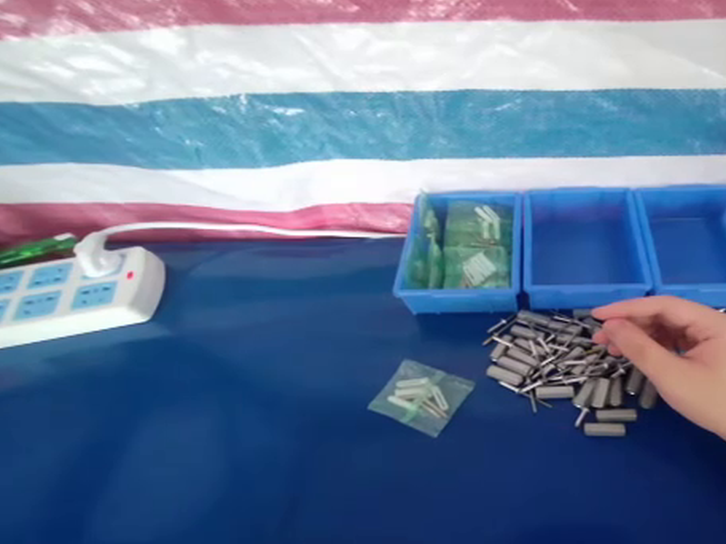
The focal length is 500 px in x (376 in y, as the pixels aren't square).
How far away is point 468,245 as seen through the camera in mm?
432

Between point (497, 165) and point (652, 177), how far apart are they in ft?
0.45

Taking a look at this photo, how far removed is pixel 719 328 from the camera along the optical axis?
0.23 meters

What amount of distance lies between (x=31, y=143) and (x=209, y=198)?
12.8 centimetres

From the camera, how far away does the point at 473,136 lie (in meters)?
0.41

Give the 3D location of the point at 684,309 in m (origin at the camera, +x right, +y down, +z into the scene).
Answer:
(0.183, 0.028, 0.250)

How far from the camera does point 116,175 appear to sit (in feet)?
1.72

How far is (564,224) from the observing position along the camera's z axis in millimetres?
450

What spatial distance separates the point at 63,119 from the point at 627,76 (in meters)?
0.42

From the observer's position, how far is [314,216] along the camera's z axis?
0.52 m

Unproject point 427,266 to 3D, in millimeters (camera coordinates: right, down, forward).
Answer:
(55, -6, 426)

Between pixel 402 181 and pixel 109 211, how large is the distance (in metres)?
0.29

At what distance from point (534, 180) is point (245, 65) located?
0.24 metres

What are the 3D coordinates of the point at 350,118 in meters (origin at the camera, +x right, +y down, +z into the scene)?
(-0.004, -0.156, 0.419)

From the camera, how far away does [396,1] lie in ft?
1.09

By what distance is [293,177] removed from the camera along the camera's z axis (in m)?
0.48

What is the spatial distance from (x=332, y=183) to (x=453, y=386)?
0.856ft

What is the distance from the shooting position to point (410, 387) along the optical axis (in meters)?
0.38
